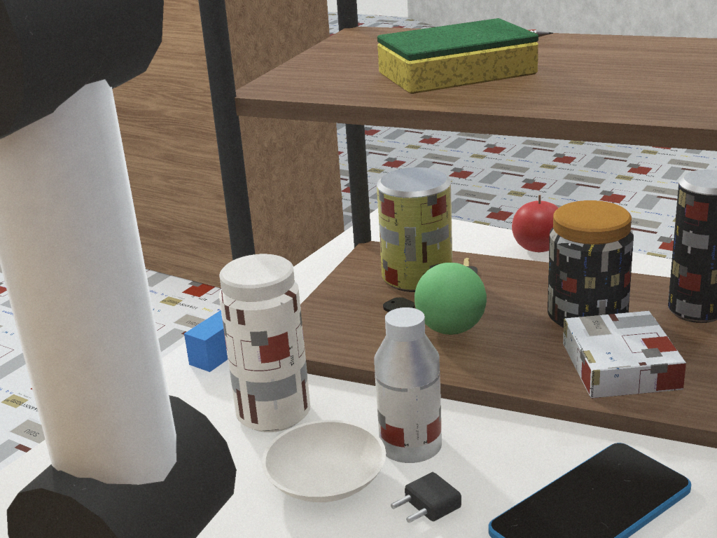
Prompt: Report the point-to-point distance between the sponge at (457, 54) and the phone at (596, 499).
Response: 356mm

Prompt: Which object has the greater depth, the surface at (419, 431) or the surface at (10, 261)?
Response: The surface at (419, 431)

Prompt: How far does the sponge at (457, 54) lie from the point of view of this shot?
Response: 778mm

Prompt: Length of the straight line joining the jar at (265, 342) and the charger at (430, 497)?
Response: 178mm

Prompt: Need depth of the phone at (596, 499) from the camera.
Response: 709mm

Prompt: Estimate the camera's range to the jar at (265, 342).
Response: 776mm

